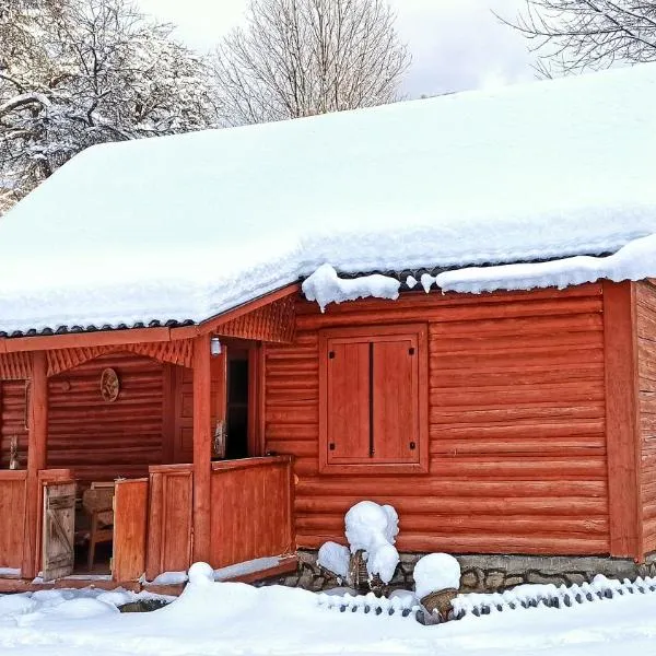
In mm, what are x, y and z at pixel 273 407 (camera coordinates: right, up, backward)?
(-636, -932, -11500)

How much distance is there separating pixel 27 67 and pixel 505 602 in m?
24.1

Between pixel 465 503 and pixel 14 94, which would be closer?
pixel 465 503

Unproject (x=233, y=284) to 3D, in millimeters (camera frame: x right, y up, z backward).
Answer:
(-942, 430, -9750)

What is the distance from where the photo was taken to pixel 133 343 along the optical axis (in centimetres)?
972

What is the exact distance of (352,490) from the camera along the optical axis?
11.1m

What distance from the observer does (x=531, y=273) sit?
9875 mm

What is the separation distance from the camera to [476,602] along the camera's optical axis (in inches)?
352

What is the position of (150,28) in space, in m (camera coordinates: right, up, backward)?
(-5.75, 9.67, -31.66)

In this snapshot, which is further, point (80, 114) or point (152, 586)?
point (80, 114)

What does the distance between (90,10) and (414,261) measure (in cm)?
2427

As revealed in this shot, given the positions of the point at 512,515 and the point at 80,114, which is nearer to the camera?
the point at 512,515

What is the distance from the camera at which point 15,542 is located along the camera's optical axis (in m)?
10.3

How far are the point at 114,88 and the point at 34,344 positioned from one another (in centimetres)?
2106

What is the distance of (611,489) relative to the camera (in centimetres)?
988

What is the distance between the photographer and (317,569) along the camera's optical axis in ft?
36.5

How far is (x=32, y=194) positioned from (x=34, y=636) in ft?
27.6

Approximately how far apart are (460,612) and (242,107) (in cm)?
2910

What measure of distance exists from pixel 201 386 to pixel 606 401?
411 centimetres

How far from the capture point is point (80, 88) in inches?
1144

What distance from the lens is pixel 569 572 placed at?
32.9ft
